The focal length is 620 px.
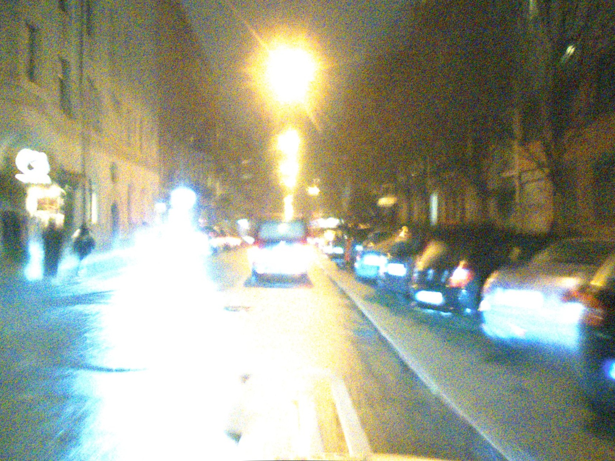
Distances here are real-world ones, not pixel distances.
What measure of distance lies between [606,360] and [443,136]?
2243cm

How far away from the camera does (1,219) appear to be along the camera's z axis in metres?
17.9

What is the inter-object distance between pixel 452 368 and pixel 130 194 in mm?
27915

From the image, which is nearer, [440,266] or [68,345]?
[68,345]

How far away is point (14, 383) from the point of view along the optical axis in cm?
637

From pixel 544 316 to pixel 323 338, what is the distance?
3.53 metres

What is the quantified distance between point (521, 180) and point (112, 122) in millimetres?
20187

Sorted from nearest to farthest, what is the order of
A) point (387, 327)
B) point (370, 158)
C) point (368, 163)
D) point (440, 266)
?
point (440, 266), point (387, 327), point (368, 163), point (370, 158)

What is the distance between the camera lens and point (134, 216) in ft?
108

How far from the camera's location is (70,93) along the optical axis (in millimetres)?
23554

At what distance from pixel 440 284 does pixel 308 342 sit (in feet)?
7.28

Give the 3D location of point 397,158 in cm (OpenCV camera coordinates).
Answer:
(496, -379, 3438)

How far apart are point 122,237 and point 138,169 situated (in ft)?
16.5

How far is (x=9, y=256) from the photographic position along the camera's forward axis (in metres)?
17.5

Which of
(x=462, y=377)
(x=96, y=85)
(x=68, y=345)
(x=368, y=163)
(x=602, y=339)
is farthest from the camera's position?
(x=368, y=163)

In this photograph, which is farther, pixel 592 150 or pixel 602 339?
pixel 592 150

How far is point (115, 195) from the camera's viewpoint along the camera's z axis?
29.1 m

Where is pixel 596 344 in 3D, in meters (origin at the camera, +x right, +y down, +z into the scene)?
(2.11, 0.79, 4.59)

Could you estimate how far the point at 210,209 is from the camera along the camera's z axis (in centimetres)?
6121

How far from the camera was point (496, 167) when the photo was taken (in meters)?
35.4

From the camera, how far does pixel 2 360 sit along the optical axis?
7302 millimetres

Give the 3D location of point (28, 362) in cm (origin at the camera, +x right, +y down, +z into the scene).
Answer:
(-332, 149, 730)

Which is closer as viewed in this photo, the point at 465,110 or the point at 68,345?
the point at 68,345
